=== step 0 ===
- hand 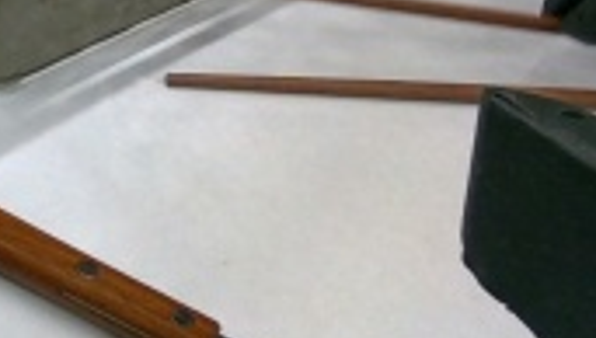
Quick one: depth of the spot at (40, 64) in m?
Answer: Maybe 0.248 metres.
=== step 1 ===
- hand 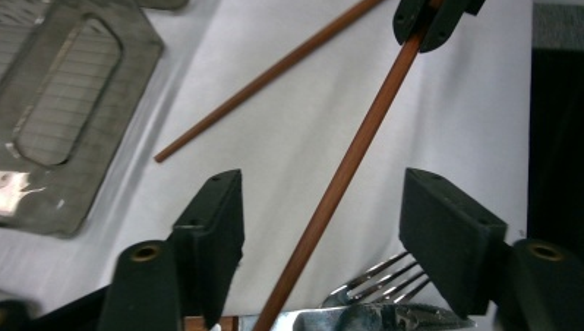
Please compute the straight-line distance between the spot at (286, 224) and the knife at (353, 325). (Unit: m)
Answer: Close to 0.060 metres.
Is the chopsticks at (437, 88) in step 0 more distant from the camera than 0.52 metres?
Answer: No.
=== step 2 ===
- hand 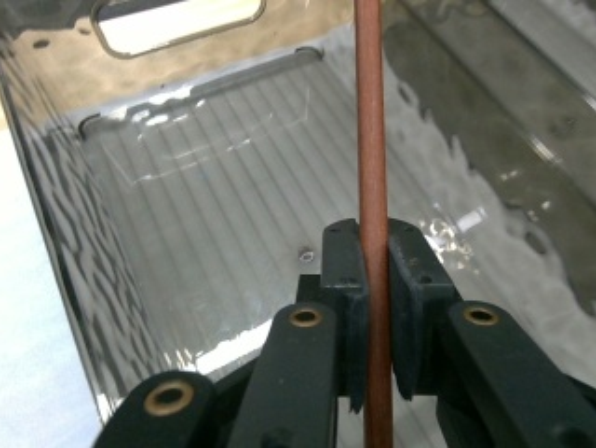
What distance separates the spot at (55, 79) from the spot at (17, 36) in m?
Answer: The distance is about 0.022 metres.
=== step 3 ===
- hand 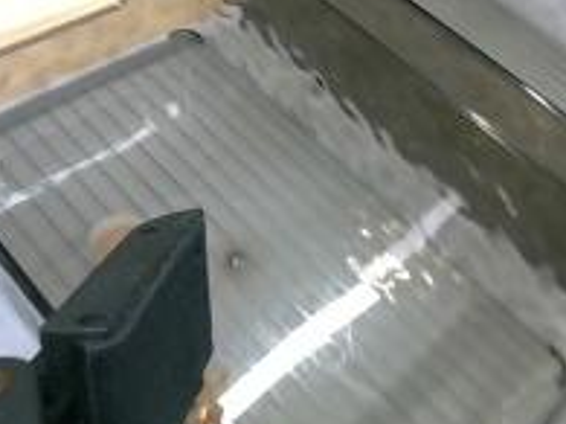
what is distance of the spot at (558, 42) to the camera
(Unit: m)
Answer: Somewhere near 0.375 metres.
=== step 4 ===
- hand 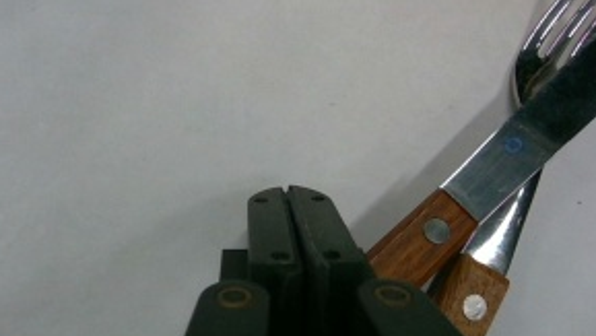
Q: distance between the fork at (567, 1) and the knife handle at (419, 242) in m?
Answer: About 0.093 metres apart.
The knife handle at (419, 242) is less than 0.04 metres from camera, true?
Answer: No.
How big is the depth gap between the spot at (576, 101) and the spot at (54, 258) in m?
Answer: It's 0.027 metres deeper.
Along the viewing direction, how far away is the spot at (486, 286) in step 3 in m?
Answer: About 0.269 metres.
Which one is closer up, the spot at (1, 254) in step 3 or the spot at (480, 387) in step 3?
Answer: That's the spot at (1, 254) in step 3.
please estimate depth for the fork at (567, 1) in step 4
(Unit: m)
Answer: The depth is 0.144 metres.
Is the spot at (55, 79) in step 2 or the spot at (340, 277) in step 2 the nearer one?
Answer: I'd say the spot at (340, 277) in step 2.
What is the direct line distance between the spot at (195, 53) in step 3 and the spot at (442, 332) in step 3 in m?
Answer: ~0.190 metres
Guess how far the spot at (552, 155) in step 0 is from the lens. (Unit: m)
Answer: I'd say 0.091 metres.
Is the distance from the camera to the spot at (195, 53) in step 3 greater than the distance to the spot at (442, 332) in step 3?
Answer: Yes.
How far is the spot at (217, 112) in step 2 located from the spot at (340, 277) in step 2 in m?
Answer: roughly 0.178 metres
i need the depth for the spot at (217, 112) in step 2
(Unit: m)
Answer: The depth is 0.235 metres.
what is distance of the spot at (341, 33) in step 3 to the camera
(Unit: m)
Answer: 0.256 metres or so.
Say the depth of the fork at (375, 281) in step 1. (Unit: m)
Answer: Approximately 0.156 metres.
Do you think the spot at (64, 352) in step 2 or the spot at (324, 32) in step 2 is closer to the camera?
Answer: The closer one is the spot at (64, 352) in step 2.
